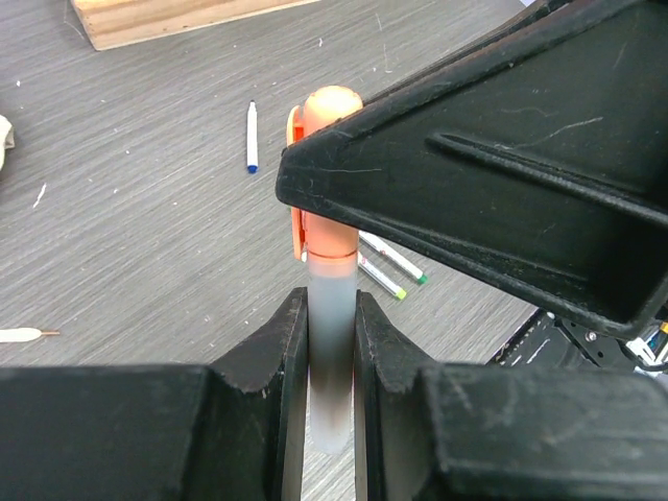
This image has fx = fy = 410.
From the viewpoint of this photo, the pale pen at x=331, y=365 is twelve centimetres away.
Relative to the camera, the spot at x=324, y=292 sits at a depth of eleven centimetres.
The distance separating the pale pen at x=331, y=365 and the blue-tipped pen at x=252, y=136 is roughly thirty-four centimetres.
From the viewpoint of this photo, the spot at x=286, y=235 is forty centimetres away.
